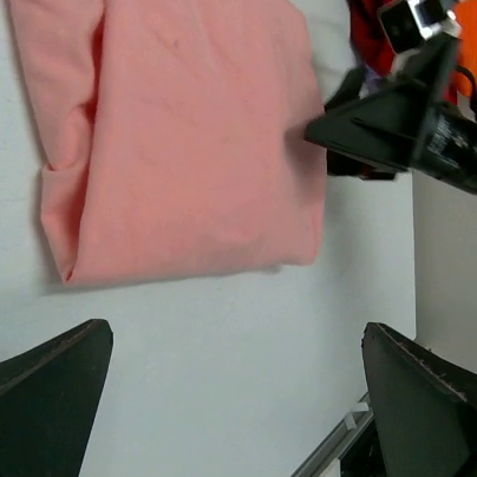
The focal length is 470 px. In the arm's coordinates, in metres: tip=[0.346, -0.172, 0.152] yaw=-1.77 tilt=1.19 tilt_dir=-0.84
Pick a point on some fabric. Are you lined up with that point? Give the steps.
Fabric: pixel (174, 98)
Spot straight below the gripper: (8, 307)
Gap right in the picture ≈ 0.085 m
Gap up in the picture ≈ 0.119 m
Picture right, in the arm's axes = (cos(yaw), sin(yaw)) = (cos(-1.77), sin(-1.77)) = (-0.198, -0.980)
Picture up, in the arm's axes = (-sin(yaw), cos(yaw)) = (0.980, -0.198)
Move = gap right × picture right + gap up × picture up = 0.085 × (-0.198, -0.980) + 0.119 × (0.980, -0.198) = (0.100, -0.107) m
Target = tip + move = (0.346, -0.172) + (0.100, -0.107) = (0.446, -0.279) m
Distance to move = √(0.100² + (-0.107)²) = 0.146 m
Lined up (within 0.02 m)? 0.146 ≥ 0.02, so no
